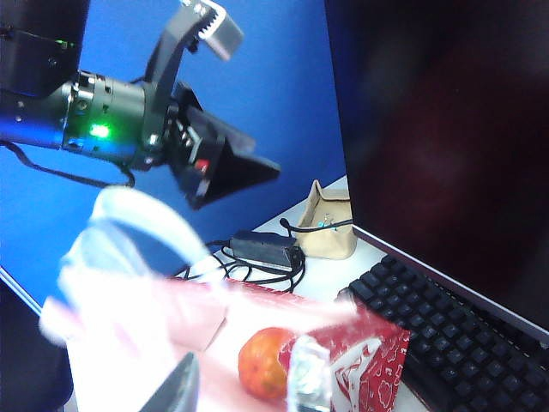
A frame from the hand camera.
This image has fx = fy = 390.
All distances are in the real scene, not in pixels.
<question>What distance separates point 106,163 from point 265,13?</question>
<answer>29.5 cm.</answer>
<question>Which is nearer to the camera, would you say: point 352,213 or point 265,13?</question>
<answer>Point 352,213.</answer>
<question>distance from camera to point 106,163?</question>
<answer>51.2 cm.</answer>
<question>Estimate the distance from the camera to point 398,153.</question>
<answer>33.6 cm.</answer>
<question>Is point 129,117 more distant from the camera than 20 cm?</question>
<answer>Yes.</answer>
